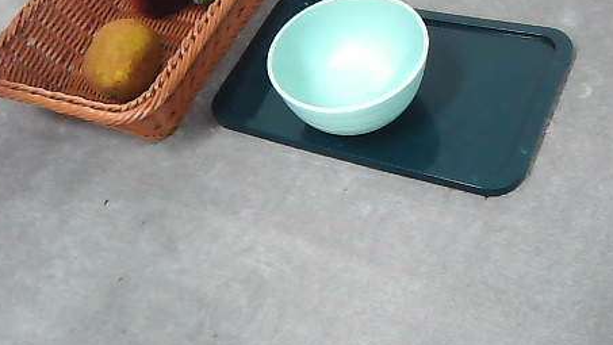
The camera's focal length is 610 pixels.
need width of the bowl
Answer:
11.9 cm.
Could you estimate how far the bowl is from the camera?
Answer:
49.6 cm.
